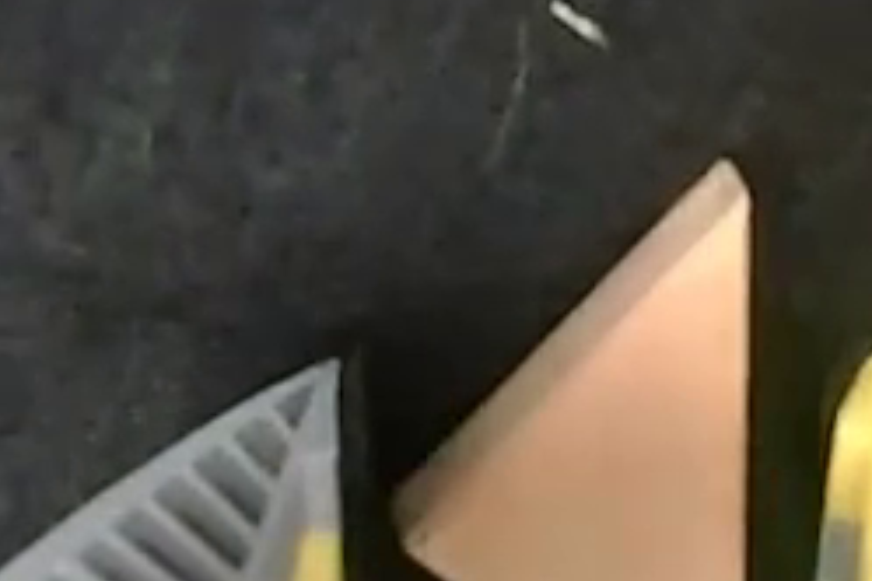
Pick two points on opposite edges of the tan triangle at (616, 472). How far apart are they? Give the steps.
Real size ≈ 2.4 cm
Endpoints: (418, 470), (748, 474)
Size in pixels = sqrt((748 - 418)^2 + (474 - 470)^2) = 330 px
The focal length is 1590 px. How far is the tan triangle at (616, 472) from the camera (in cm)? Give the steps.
Depth = focal length * real size / size in pixels = 1590 * 2.4 / 330 = 11.6 cm
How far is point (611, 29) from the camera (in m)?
0.109
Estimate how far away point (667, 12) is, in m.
0.109
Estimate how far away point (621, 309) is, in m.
0.112
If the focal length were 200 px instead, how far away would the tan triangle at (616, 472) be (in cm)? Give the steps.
Depth = focal length * real size / size in pixels = 200 * 2.4 / 330 = 1.5 cm
